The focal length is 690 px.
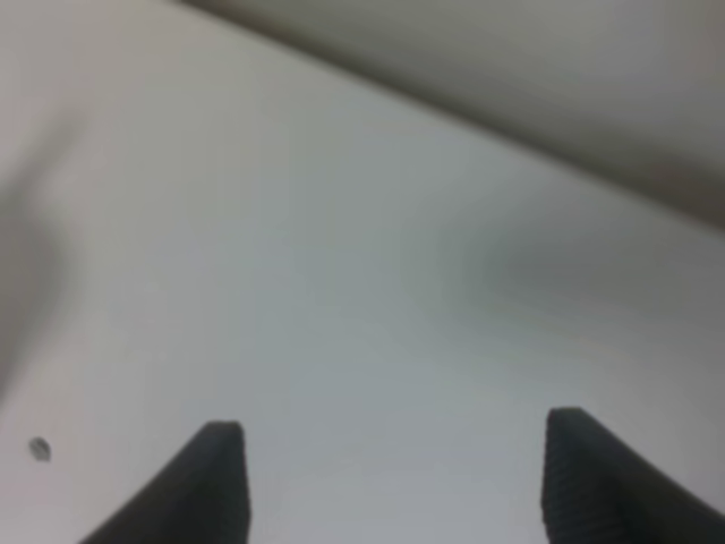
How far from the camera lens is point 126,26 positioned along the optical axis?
31.2 centimetres

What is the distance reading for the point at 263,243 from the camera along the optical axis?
0.298m

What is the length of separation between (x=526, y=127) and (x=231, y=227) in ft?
0.501

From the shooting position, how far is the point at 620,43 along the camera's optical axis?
27.7 cm

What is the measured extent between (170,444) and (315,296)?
0.084 m

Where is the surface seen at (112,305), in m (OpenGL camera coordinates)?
(-0.106, -0.013, -0.291)

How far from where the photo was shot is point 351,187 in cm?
30.5

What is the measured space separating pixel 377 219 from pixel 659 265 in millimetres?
127

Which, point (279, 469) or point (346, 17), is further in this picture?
point (346, 17)

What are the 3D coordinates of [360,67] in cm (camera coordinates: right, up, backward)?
(-0.2, 10.3, -34.6)

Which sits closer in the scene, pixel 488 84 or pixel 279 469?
pixel 279 469

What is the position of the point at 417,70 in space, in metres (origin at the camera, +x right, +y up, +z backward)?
(0.026, 0.101, -0.345)

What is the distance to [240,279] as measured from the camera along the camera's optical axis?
0.968ft

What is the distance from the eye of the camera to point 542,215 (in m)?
0.308

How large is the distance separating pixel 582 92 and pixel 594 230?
63 millimetres

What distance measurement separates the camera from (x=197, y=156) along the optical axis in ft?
0.994

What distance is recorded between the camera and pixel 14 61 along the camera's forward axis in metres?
0.307

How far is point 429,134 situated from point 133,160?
13.1 centimetres

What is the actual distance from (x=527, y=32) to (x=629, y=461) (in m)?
0.235

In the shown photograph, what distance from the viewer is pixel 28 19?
1.019ft
